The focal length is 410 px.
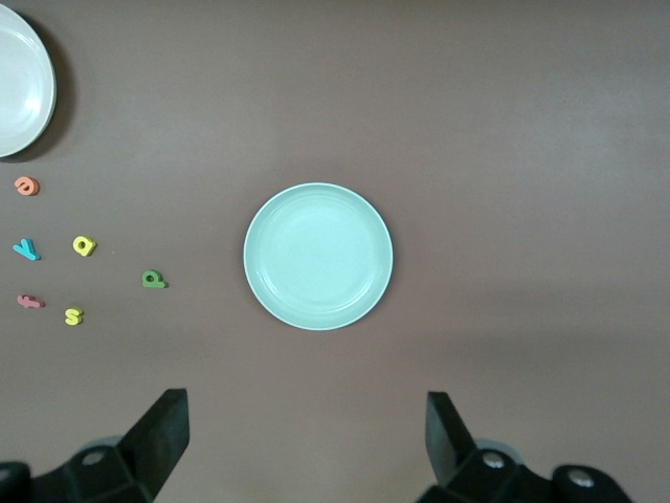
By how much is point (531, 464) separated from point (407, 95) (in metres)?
0.553

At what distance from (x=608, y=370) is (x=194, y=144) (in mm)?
656

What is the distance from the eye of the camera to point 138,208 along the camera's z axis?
564 millimetres

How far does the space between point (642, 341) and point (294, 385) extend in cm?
49.2

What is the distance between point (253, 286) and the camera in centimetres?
54.6

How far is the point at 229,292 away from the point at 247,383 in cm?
13.7

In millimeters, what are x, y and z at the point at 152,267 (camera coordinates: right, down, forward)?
(-264, 21, 575)

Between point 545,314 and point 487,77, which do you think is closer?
point 487,77

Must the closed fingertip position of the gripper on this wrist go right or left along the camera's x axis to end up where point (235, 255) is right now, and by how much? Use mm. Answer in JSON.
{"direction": "left", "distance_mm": 133}

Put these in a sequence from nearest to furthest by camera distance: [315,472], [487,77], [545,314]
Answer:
[487,77], [545,314], [315,472]

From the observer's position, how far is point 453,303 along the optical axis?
0.561 m

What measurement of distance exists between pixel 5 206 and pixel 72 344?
21.7 centimetres

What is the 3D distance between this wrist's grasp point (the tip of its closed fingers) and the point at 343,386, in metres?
0.443

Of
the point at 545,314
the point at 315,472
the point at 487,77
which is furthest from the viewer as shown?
the point at 315,472

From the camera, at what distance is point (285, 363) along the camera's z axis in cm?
58.6

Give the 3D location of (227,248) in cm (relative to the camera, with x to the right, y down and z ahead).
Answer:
(-15.4, -0.6, 56.6)

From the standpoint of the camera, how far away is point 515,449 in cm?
58.6

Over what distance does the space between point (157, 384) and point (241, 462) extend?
0.571 feet

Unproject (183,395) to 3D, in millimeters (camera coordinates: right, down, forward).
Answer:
(-57, 53, 149)

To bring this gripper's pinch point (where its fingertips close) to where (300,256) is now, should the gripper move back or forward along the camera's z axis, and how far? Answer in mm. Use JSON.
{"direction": "forward", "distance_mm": 392}

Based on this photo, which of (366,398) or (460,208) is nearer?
(460,208)

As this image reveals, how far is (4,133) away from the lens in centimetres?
54.6

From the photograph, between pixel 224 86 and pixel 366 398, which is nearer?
pixel 224 86

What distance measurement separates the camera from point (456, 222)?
546mm

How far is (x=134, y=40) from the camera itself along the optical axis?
53.2 centimetres

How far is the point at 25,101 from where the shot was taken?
1.776ft

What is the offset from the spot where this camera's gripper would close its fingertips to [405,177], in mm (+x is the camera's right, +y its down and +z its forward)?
(102, -161, 378)
